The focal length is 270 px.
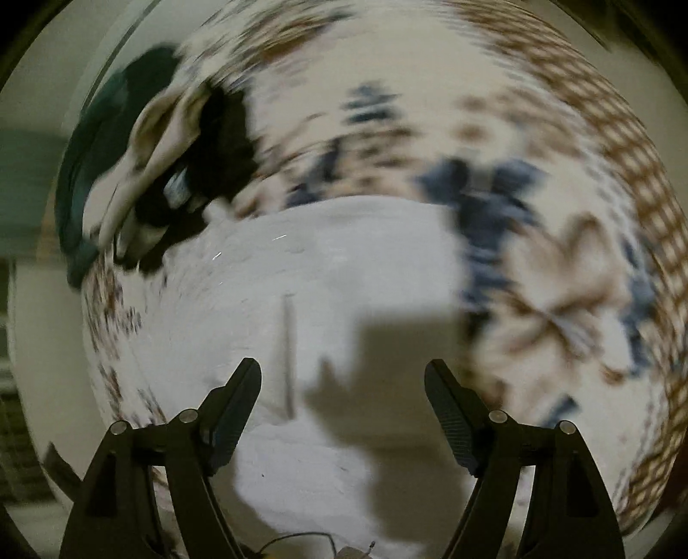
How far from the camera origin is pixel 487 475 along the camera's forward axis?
45 millimetres

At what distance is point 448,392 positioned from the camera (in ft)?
0.27

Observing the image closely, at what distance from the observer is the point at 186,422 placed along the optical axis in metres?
0.06

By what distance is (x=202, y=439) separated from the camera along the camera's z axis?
0.200 ft
